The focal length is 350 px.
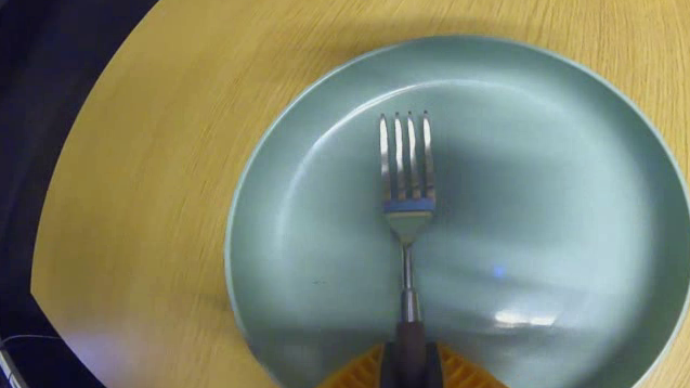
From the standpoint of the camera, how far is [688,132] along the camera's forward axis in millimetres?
122

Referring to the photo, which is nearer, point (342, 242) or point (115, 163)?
point (342, 242)

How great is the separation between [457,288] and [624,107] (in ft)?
0.40

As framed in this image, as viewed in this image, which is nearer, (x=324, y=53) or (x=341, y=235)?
(x=341, y=235)

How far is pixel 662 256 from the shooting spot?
0.10m

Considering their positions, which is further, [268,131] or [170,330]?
[170,330]

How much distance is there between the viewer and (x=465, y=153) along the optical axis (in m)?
0.16

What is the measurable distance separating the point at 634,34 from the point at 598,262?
6.89 inches

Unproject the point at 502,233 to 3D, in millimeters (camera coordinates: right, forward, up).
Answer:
(68, 142, -19)

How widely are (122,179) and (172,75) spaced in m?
0.10

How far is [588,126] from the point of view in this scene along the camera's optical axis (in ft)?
0.44

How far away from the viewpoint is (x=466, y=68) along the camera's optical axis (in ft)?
0.51

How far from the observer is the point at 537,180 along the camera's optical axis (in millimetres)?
141

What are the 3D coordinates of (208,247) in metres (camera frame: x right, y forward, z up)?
(-0.082, 0.198, -0.035)

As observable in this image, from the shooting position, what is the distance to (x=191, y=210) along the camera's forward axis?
210 millimetres

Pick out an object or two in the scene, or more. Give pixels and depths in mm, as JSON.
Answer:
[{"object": "light wooden table", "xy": [234, 36], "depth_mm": 252}, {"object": "fork", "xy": [407, 177], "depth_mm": 160}, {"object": "plate", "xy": [581, 133], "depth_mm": 136}]

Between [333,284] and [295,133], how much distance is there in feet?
0.27

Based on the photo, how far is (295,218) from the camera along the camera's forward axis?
0.17m
